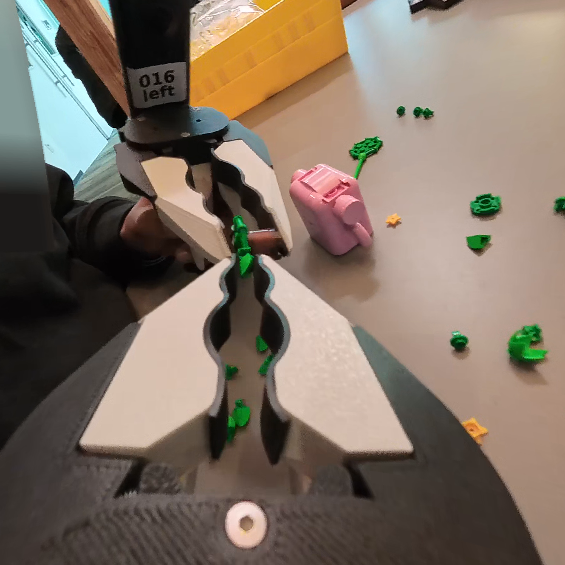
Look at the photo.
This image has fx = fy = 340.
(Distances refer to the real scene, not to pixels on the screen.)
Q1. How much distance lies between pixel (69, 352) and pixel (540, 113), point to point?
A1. 384 millimeters

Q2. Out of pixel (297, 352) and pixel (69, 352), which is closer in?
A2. pixel (297, 352)

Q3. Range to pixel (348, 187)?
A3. 223 millimeters

